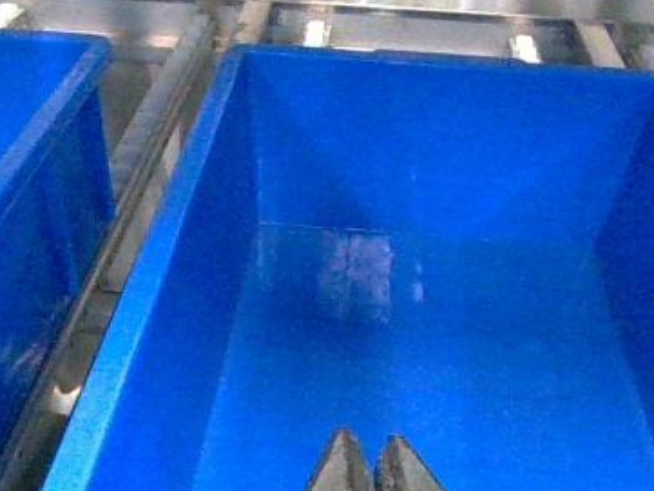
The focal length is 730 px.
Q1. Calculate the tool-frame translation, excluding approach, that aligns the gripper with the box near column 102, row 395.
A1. Left 3.9 in, down 5.3 in.

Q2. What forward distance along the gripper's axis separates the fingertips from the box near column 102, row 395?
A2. 7.4 in.

